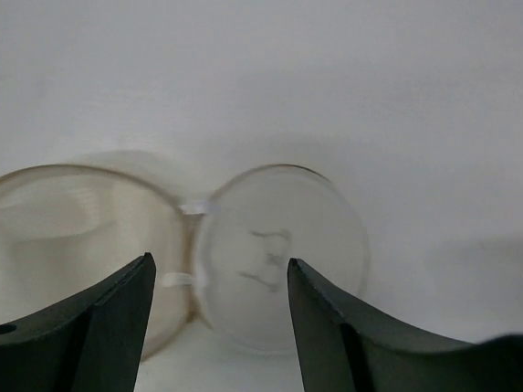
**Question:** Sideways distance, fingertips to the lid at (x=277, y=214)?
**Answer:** Right 0.043 metres.

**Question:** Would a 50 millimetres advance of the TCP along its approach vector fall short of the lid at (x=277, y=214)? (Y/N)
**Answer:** Y.

